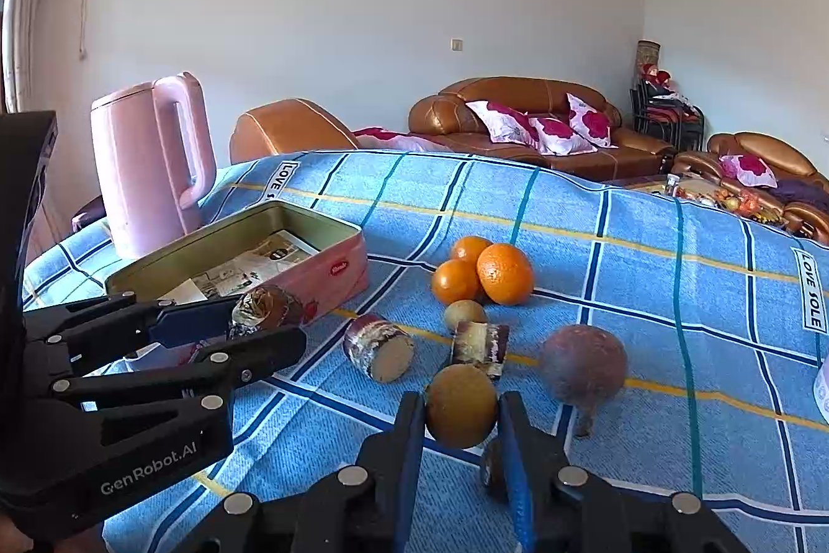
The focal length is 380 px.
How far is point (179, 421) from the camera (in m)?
0.08
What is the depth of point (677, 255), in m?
0.30
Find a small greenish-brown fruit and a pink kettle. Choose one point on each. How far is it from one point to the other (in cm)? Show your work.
Small greenish-brown fruit: at (461, 398), depth ≈ 11.5 cm
Pink kettle: at (154, 157), depth ≈ 32.1 cm
Difference in the image plane ≈ 41.4 cm
Depth difference = 32.1 − 11.5 = 20.6 cm
Total distance = √(difference in the image plane² + depth difference²) = √(41.4² + 20.6²) = 46.2 cm
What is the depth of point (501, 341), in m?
0.21
